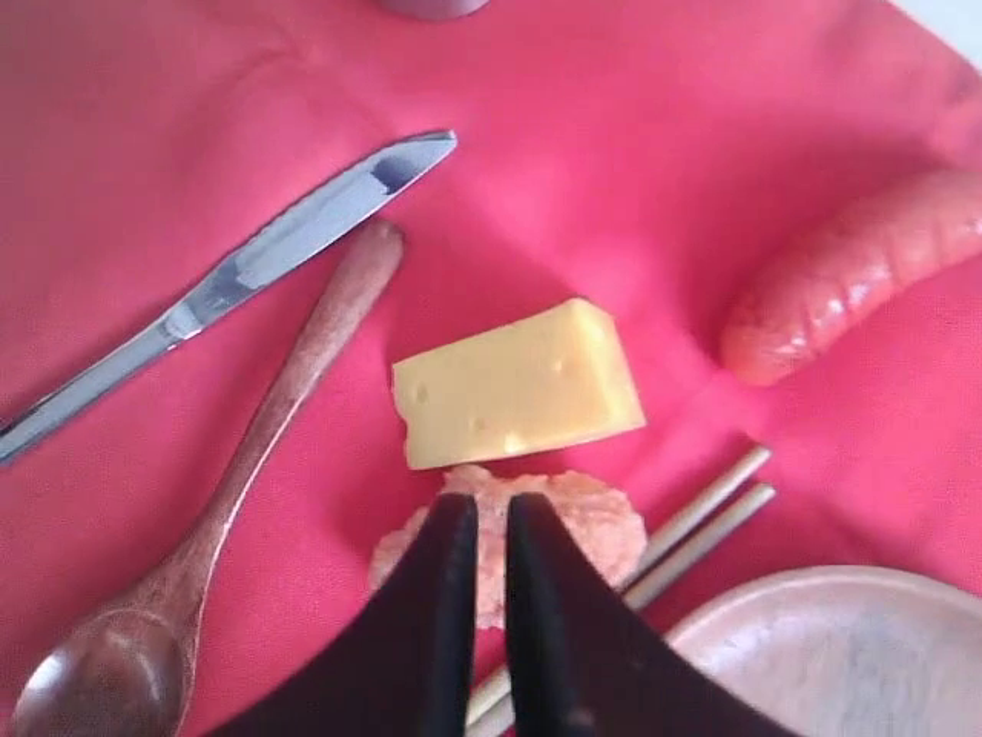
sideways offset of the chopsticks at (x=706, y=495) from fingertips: 6 cm to the right
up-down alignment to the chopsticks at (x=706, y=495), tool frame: 4 cm down
